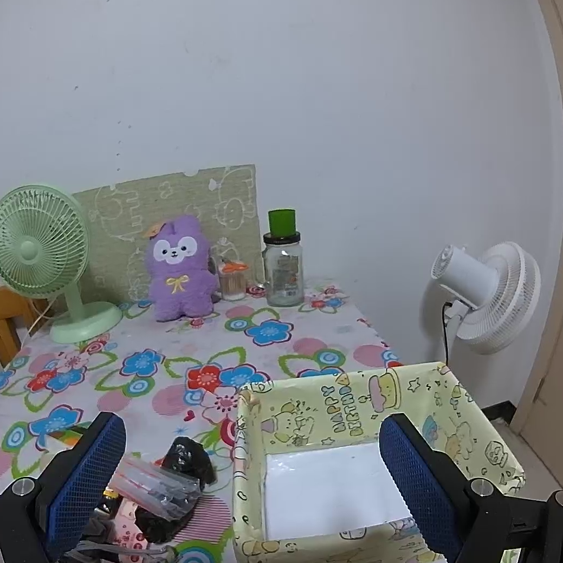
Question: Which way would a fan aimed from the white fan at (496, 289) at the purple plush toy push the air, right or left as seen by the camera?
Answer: left

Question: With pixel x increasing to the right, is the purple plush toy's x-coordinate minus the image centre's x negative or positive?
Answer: negative

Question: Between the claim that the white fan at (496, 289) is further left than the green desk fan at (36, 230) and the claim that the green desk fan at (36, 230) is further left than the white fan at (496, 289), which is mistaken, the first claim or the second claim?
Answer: the first claim

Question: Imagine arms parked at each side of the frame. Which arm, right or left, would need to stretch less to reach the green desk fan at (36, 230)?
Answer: left

